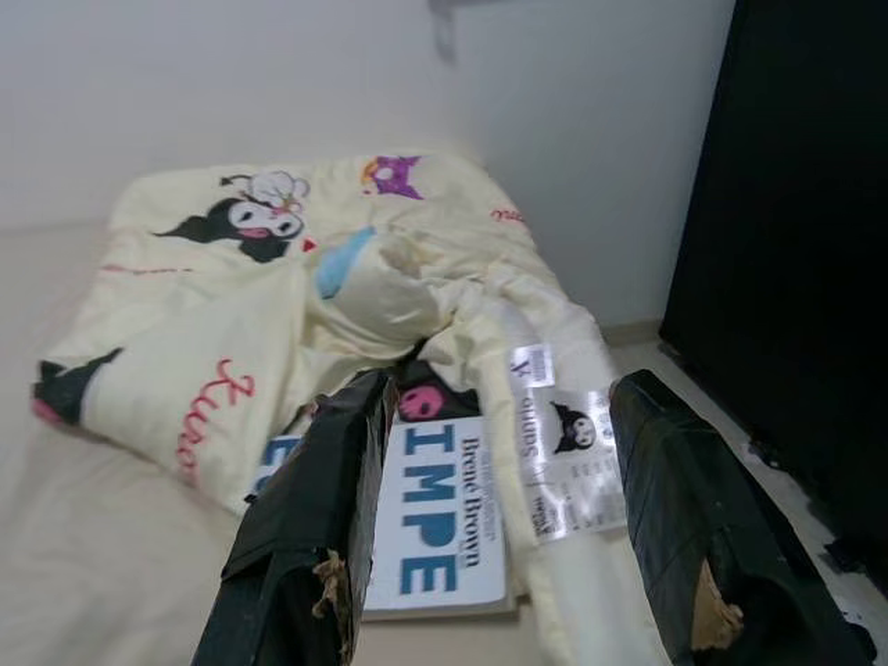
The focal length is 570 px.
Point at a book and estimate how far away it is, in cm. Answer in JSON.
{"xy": [439, 547], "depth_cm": 39.4}
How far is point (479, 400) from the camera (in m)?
0.467
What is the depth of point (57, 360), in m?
0.575
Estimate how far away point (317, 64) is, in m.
0.864
